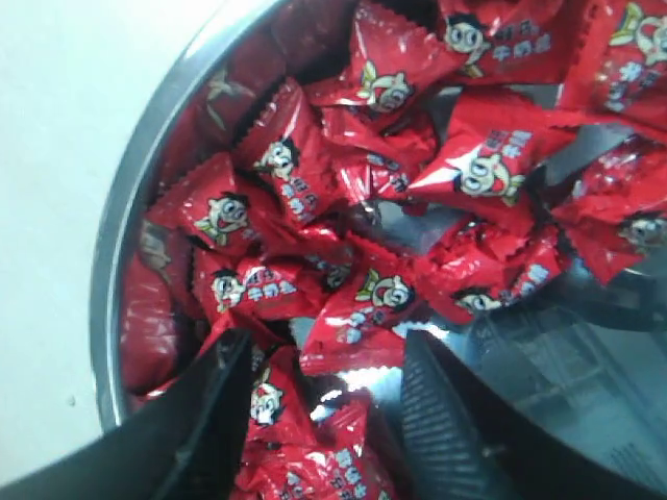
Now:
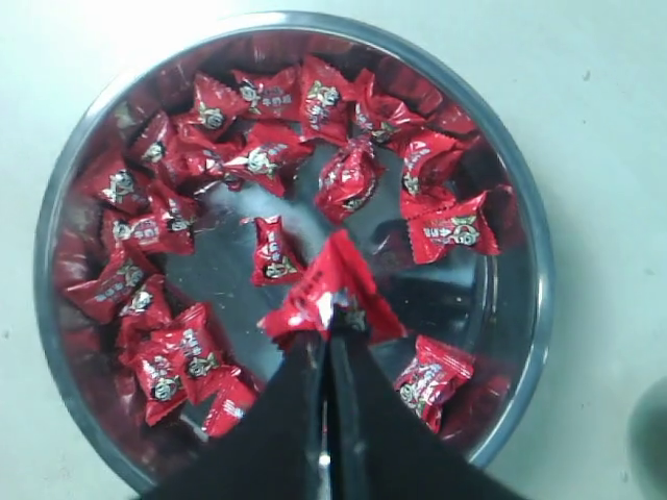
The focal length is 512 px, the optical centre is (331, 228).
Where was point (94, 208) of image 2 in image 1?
[180, 247]
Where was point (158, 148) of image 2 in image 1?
[286, 152]
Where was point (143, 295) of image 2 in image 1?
[267, 391]
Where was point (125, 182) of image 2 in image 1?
[233, 213]
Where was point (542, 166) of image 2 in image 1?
out of view
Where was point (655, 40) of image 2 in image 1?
out of view
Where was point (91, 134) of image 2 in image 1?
[168, 132]
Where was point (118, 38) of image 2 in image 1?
out of view
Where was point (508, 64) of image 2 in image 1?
out of view
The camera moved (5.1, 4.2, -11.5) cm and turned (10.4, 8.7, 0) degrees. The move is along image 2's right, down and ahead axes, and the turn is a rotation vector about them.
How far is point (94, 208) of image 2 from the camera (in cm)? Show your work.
Same point in image 1: (180, 247)
Lens distortion: small
Without the rotation = (180, 247) rotated by (-10.4, -8.7, 0) degrees = (86, 346)
Disparity in y = 346 - 208 = 138 px
Pixels from centre = 346 - 228 = 118 px
Depth = (focal length * move down - pixels from centre * move ahead) / disparity = (512 * 4.2 - 118 * (-11.5)) / 138 = (2150.4 - (-1357)) / 138 = 3507.4 / 138 = 25.4 cm
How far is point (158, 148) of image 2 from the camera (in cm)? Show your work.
Same point in image 1: (286, 152)
Lens distortion: small
Without the rotation = (286, 152) rotated by (-10.4, -8.7, 0) degrees = (207, 245)
Disparity in y = 245 - 148 = 97 px
Pixels from centre = 245 - 228 = 17 px
Depth = (focal length * move down - pixels from centre * move ahead) / disparity = (512 * 4.2 - 17 * (-11.5)) / 97 = (2150.4 - (-195.5)) / 97 = 2345.9 / 97 = 24.2 cm
